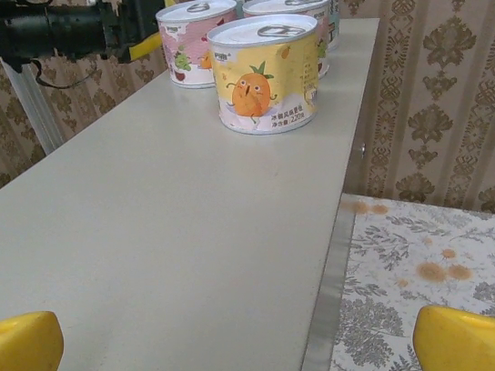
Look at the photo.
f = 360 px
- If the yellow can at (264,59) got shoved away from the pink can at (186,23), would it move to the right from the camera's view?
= yes
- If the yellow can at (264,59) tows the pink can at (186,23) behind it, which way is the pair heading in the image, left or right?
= right
